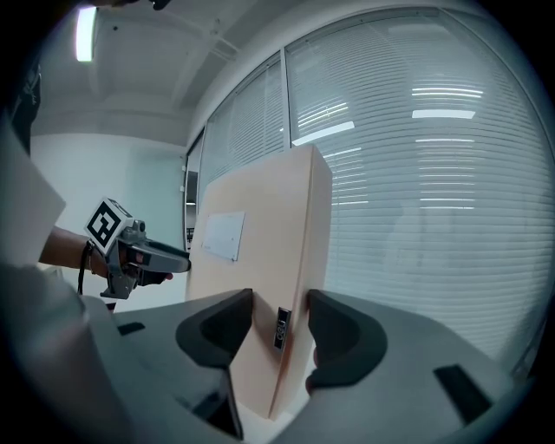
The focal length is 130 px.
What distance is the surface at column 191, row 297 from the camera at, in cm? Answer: 14.7 cm
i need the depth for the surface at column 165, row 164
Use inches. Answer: 61.5 in
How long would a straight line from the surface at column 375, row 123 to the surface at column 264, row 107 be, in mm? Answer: 598 mm
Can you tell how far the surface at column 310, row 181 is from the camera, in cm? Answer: 10.0 cm
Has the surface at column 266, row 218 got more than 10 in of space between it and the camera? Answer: No
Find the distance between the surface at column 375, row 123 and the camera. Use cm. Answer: 28.8 cm
